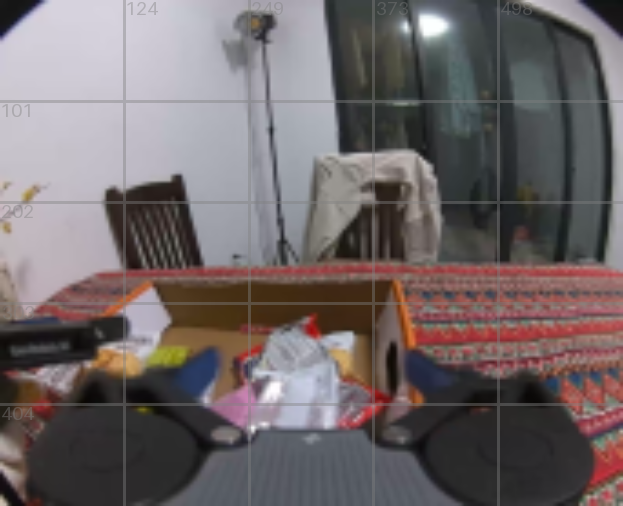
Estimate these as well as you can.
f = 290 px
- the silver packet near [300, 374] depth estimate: 20.1 cm
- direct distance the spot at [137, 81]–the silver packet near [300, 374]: 112.4 cm
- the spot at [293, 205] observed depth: 172.2 cm
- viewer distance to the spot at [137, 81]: 71.2 cm
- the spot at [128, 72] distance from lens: 65.4 cm
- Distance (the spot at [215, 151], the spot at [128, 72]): 65.4 cm
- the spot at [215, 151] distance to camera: 128.1 cm
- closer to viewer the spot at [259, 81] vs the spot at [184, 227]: the spot at [184, 227]
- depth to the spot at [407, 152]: 103.0 cm
